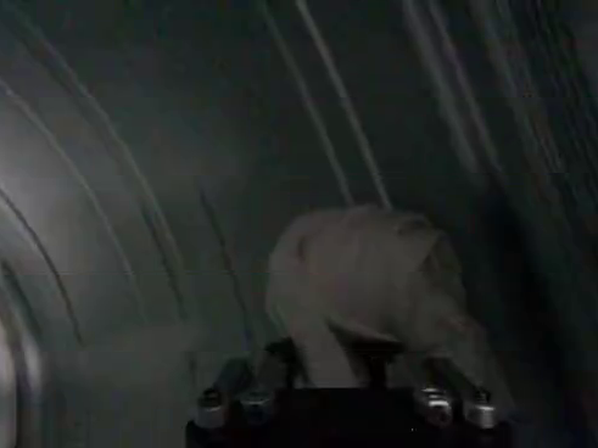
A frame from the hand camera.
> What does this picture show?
A dim, blurry view past a dark gripper shows a pale, crumpled, cloth-like item against a dark, curved surface with ridges.
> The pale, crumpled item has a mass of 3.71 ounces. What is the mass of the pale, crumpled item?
3.71 ounces
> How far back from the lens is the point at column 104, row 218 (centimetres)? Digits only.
21.3
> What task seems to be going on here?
The gripper seems to be handling a soft item inside a ridged, curved space, perhaps loading or unloading it.
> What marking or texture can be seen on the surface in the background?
It has long, curved lines or ridges, many of them in pairs.
